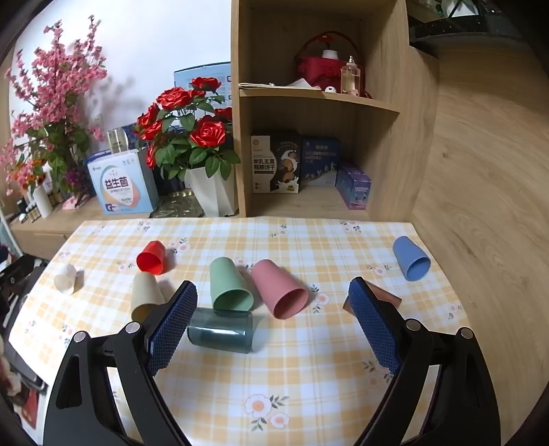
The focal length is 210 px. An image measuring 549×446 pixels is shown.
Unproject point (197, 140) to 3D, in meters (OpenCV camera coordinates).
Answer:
(-0.162, -0.195, 0.422)

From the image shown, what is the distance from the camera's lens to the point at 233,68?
37.6 cm

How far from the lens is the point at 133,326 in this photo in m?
0.065

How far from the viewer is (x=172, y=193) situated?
82.2 cm

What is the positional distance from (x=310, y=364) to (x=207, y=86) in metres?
0.640

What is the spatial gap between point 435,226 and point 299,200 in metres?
0.476

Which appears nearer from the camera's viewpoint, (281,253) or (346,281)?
(346,281)

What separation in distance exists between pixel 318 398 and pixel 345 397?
0.042 m

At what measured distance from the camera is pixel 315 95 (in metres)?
0.413

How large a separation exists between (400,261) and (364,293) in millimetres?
435

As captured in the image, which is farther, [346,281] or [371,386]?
[346,281]

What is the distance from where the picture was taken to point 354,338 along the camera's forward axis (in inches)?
12.38

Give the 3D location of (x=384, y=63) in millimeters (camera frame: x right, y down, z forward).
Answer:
(339, -490, 419)

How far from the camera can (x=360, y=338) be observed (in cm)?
31.3

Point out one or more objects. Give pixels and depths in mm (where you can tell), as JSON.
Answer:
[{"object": "green cup", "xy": [229, 285], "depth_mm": 334}, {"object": "brown cup", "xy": [387, 299]}, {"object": "red cup", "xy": [151, 257], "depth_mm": 438}, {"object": "small cream cup", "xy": [66, 278]}, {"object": "beige cup", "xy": [145, 296], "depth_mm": 305}, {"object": "pink cup", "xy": [279, 288], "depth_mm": 333}]

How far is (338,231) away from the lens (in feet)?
1.868

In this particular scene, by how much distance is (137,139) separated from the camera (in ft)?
2.128
